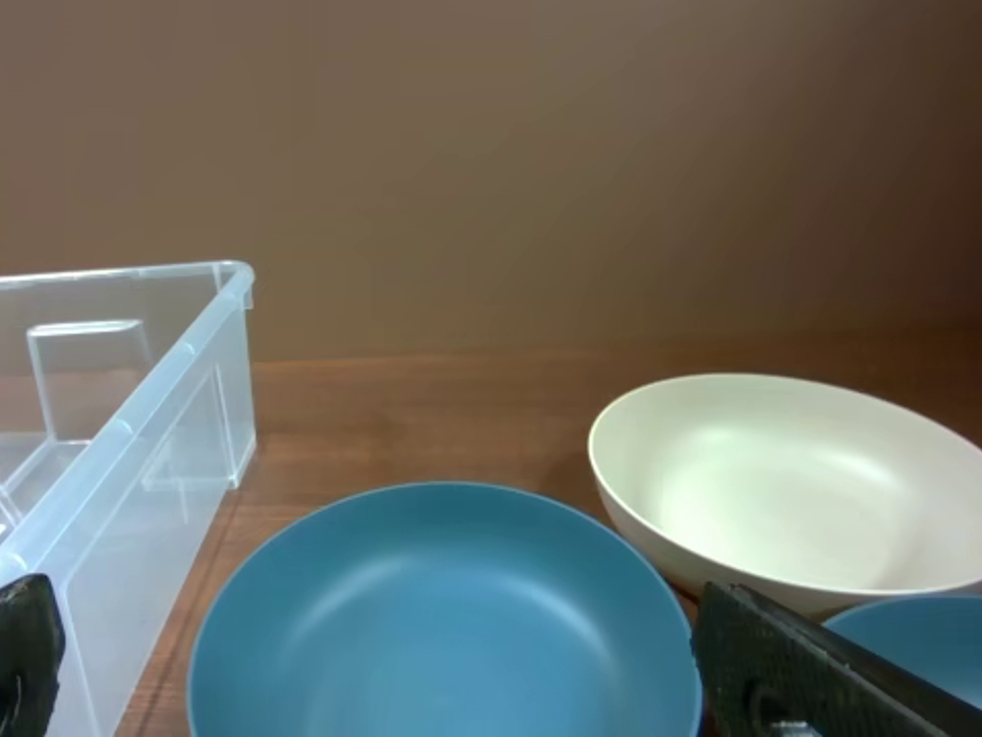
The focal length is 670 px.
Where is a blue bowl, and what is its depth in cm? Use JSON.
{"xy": [444, 613], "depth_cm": 33.7}
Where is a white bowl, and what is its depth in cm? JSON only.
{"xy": [794, 490], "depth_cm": 40.4}
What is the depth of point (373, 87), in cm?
53.2
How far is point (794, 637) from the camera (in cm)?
7.4
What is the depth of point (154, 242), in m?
0.603
